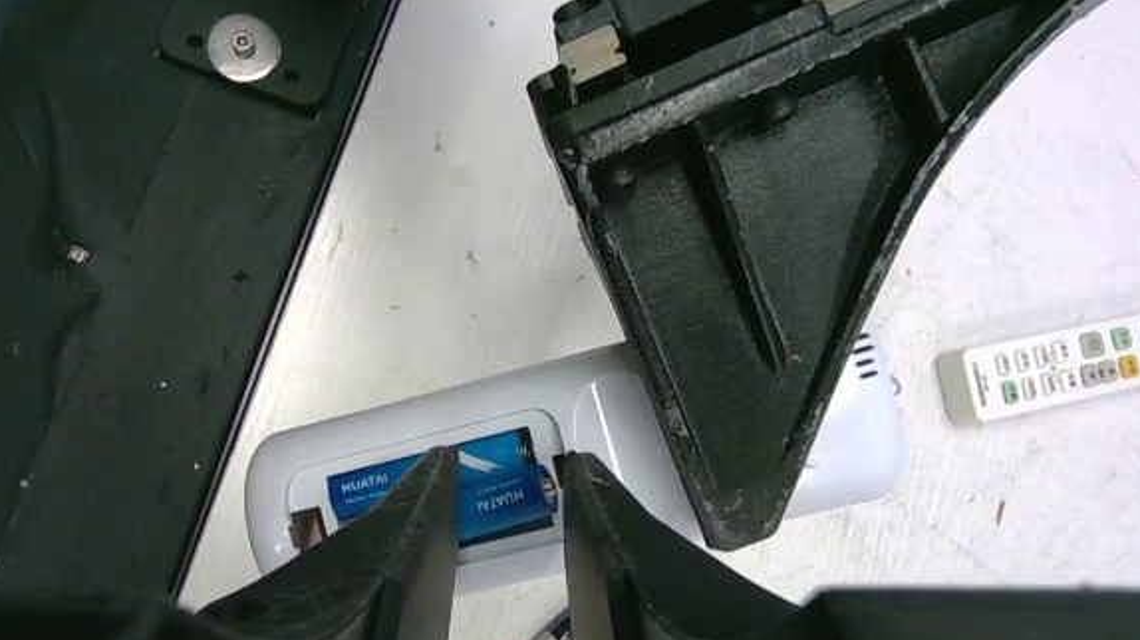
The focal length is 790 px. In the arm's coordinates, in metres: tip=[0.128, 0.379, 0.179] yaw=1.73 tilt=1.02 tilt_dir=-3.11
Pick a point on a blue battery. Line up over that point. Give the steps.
Blue battery: at (521, 497)
Spot straight below the gripper: (498, 474)
Offset right in the image ≈ 0.005 m
Offset up in the image ≈ -0.005 m
Image right, in the arm's axes = (cos(yaw), sin(yaw)) = (cos(1.73), sin(1.73)) = (-0.159, 0.987)
Image up, in the arm's axes = (-sin(yaw), cos(yaw)) = (-0.987, -0.159)
Move = offset right × image right + offset up × image up = 0.005 × (-0.159, 0.987) + (-0.005) × (-0.987, -0.159) = (0.004, 0.006) m
Goal = tip + move = (0.128, 0.379) + (0.004, 0.006) = (0.132, 0.385) m
Distance to move = √(0.004² + 0.006²) = 0.007 m
Lined up to begin with (within 0.02 m)? 0.007 < 0.02, so yes
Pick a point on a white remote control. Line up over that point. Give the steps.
White remote control: at (1007, 378)
Spot straight below the gripper: (498, 474)
Offset right in the image ≈ 0.266 m
Offset up in the image ≈ 0.046 m
Image right, in the arm's axes = (cos(yaw), sin(yaw)) = (cos(1.73), sin(1.73)) = (-0.159, 0.987)
Image up, in the arm's axes = (-sin(yaw), cos(yaw)) = (-0.987, -0.159)
Move = offset right × image right + offset up × image up = 0.266 × (-0.159, 0.987) + 0.046 × (-0.987, -0.159) = (-0.088, 0.255) m
Goal = tip + move = (0.128, 0.379) + (-0.088, 0.255) = (0.040, 0.634) m
Distance to move = √((-0.088)² + 0.255²) = 0.270 m
Lined up to begin with (within 0.02 m)? 0.270 ≥ 0.02, so no
